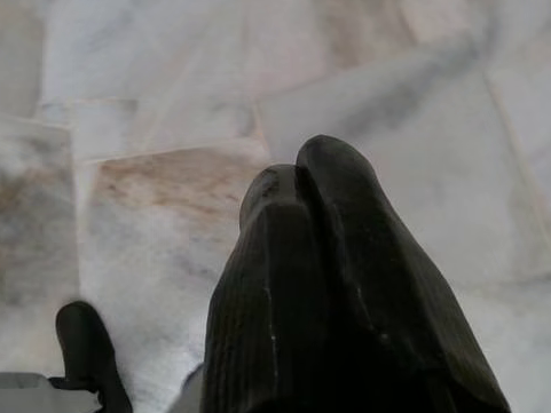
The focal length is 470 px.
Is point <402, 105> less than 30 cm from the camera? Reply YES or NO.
NO
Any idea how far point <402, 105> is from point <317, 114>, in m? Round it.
~0.12 m
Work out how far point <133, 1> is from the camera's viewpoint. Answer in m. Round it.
~0.68 m
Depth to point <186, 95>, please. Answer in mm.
~668 mm
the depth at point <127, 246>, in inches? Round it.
~27 in
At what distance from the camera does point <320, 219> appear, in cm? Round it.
~7 cm
